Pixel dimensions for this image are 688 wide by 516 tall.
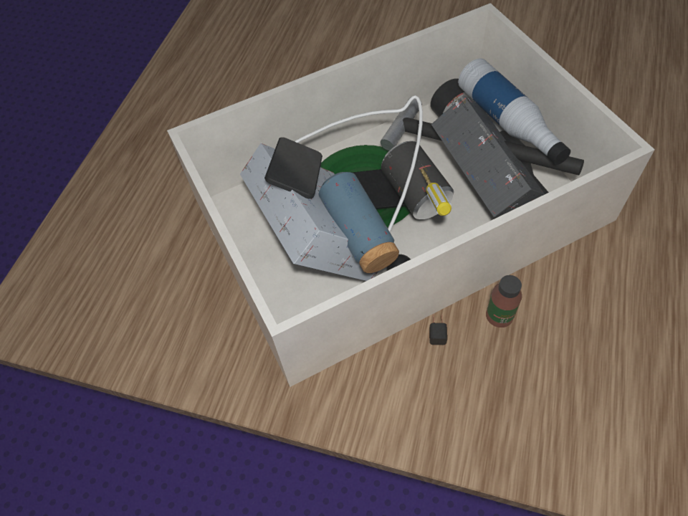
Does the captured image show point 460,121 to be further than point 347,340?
Yes

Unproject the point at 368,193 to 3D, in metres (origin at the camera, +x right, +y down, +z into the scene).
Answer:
(0.042, -0.110, 1.023)

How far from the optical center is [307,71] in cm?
124.3

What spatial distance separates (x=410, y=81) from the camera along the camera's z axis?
3.593 ft

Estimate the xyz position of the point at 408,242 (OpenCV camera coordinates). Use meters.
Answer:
(0.107, -0.025, 0.998)

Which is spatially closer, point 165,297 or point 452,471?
point 452,471

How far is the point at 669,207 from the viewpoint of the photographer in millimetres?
1012

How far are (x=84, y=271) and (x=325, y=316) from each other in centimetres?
47.8

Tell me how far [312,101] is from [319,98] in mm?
15

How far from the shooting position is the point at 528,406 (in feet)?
2.765

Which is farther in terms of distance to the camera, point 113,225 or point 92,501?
point 92,501

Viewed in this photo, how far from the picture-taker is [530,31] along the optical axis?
1.272 meters

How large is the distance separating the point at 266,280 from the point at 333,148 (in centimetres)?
29.9

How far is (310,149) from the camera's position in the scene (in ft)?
3.105

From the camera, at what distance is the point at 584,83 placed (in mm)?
1181

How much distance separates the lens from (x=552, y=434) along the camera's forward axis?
2.692ft

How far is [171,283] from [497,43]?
701 mm
